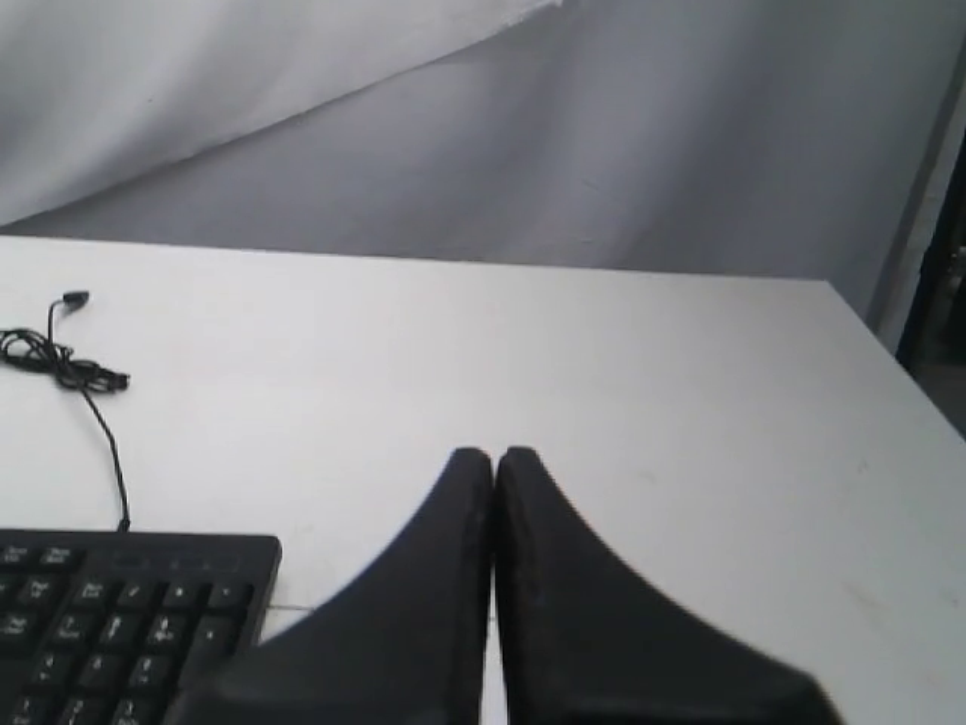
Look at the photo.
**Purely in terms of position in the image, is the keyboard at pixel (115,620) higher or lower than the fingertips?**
lower

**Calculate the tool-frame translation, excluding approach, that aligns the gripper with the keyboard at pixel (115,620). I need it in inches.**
left 6.0 inches and down 5.9 inches

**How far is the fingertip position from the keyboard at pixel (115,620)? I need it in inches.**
approx 10.4 inches

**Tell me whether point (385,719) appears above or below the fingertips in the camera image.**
below

